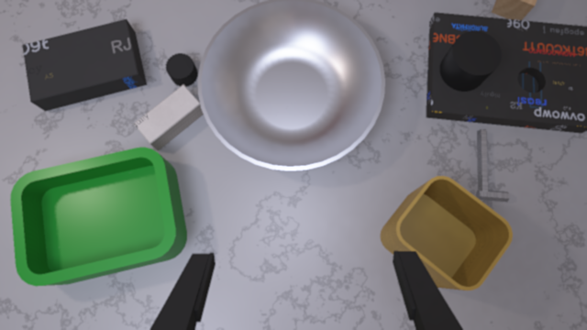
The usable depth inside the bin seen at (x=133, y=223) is 2.7 cm.
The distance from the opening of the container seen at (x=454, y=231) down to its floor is 5.6 cm.
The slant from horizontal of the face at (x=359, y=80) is 43 degrees.
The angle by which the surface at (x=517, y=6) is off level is 90 degrees.
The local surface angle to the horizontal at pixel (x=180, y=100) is 0 degrees.
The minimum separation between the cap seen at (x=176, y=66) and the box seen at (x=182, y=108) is 0.8 cm.
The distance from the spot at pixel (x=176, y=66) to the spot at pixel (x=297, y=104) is 10.9 cm.
